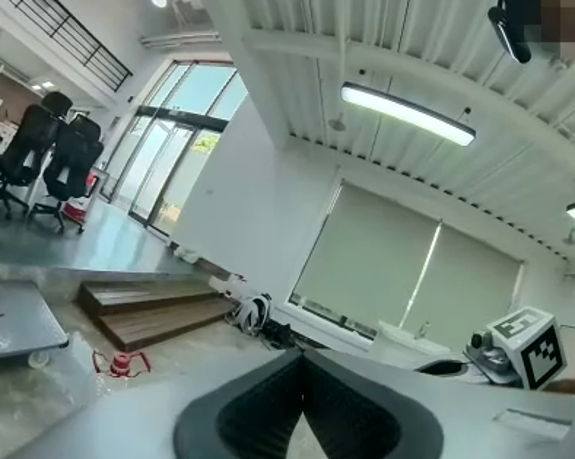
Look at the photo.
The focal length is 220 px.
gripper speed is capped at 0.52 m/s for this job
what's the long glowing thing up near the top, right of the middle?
a ceiling light

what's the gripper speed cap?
0.52 m/s

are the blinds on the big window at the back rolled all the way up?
no, they're pulled most of the way down.

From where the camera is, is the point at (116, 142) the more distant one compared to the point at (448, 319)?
yes

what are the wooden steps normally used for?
stepping up to the raised floor

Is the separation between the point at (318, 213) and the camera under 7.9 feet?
no

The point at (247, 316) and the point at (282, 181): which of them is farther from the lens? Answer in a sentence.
My answer is the point at (282, 181).

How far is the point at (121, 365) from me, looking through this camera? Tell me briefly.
2.0 feet.

